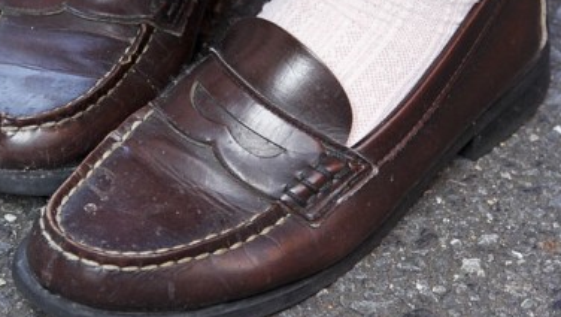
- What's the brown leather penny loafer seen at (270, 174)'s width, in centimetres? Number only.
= 9.9
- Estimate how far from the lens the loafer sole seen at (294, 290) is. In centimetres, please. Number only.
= 82.2
